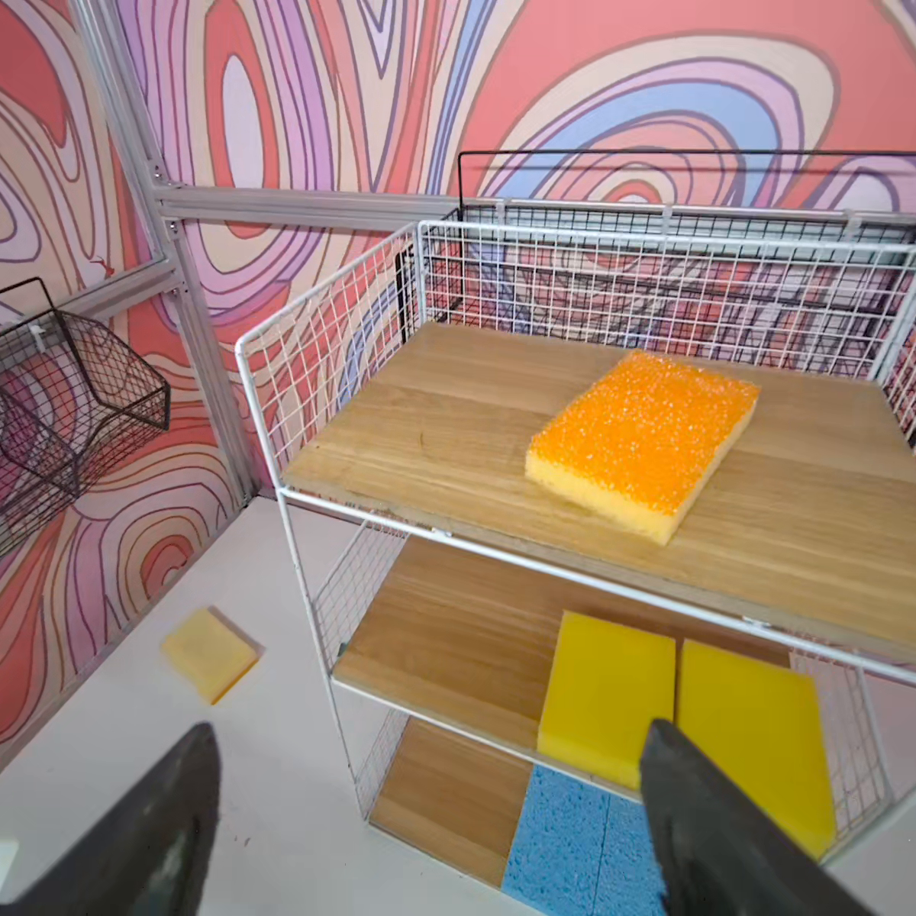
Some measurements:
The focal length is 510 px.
After mirroring the image left-to-right, on which side of the gripper, right or left, would the top tier sit?
Options: left | right
Answer: left
If the top tier got shoved toward the rectangular orange sponge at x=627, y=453, would it move to the right from the camera's view?
Options: yes | no
Answer: no
Suppose the rectangular orange sponge and a cup placed at the exact middle of the image trade positions. Which way does the cup travel, left or right?
Options: right | left
Answer: right
